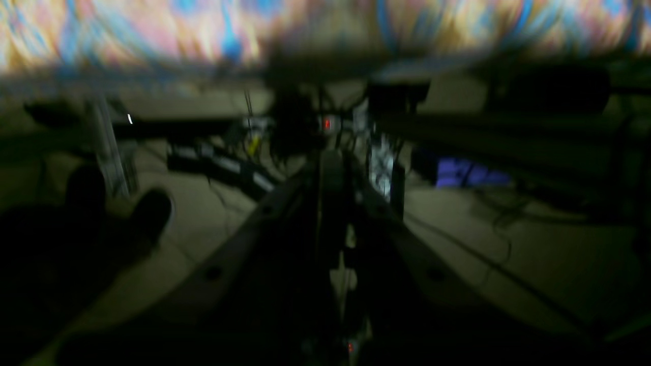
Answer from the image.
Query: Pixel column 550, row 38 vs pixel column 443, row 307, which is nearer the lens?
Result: pixel column 443, row 307
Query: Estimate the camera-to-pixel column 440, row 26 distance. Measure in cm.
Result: 15.1
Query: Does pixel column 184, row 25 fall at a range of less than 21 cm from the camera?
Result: yes
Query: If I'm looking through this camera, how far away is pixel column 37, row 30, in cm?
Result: 15.0
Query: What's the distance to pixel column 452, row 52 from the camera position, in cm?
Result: 16.1
